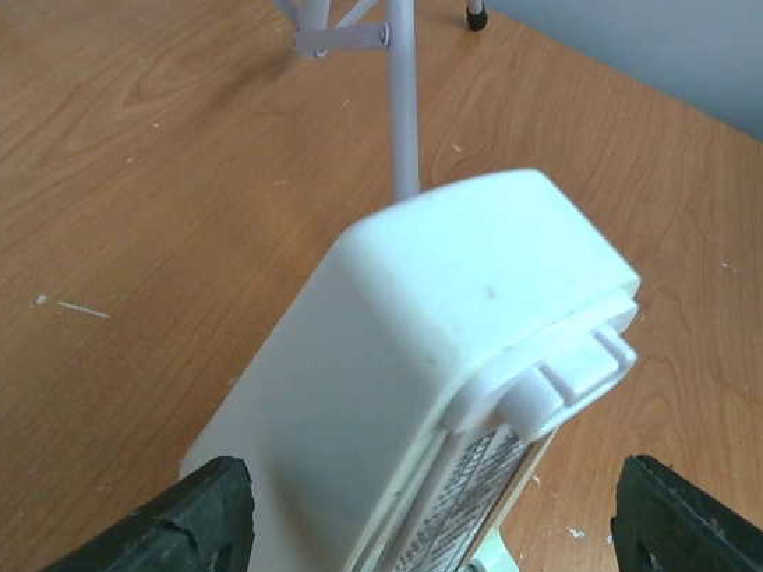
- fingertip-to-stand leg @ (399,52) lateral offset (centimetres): left 1.5
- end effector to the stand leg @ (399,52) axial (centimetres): 18.8
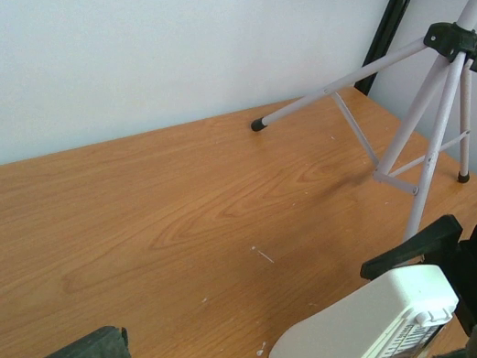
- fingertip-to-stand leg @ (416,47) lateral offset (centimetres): right 14.0
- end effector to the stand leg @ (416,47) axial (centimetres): 38.6
